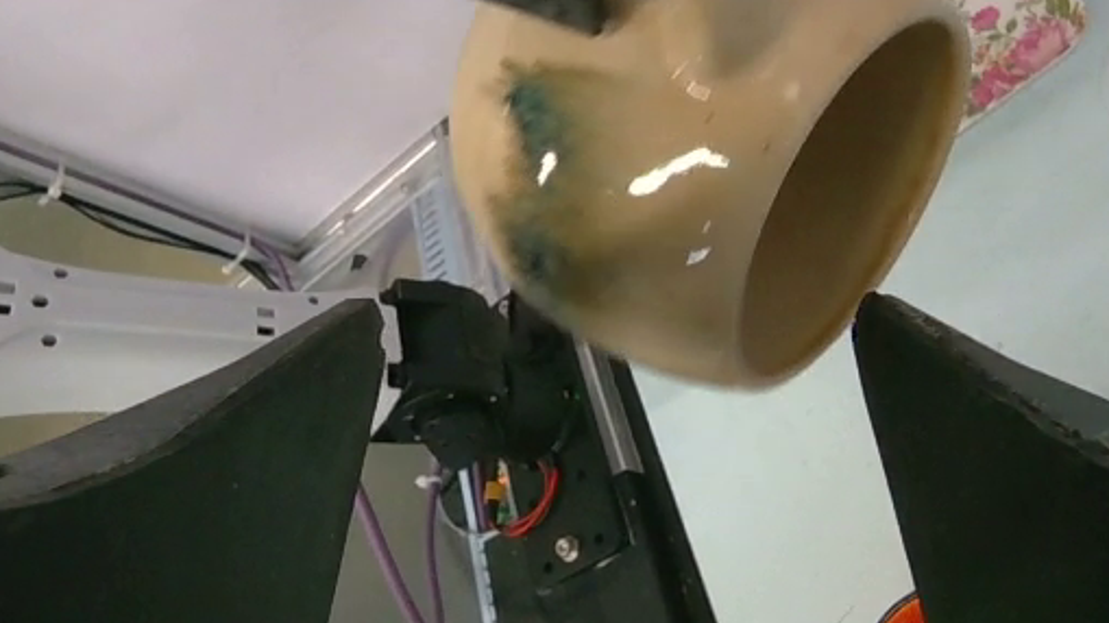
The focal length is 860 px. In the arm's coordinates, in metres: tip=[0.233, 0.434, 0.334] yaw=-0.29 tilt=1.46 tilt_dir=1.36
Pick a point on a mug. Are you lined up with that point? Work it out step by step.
Mug: pixel (693, 179)
Going straight down, the gripper lands at: (619, 314)
Error right in the picture ≈ 0.025 m
Error up in the picture ≈ 0.012 m
Picture right, in the arm's axes = (cos(yaw), sin(yaw)) = (cos(-0.29), sin(-0.29)) = (0.958, -0.286)
Picture up, in the arm's axes = (-sin(yaw), cos(yaw)) = (0.286, 0.958)
Move = error right × picture right + error up × picture up = 0.025 × (0.958, -0.286) + 0.012 × (0.286, 0.958) = (0.027, 0.004) m
Goal = tip + move = (0.233, 0.434) + (0.027, 0.004) = (0.260, 0.438) m
Length of the move = √(0.027² + 0.004²) = 0.027 m
Lined up (within 0.02 m)? 0.027 ≥ 0.02, so no
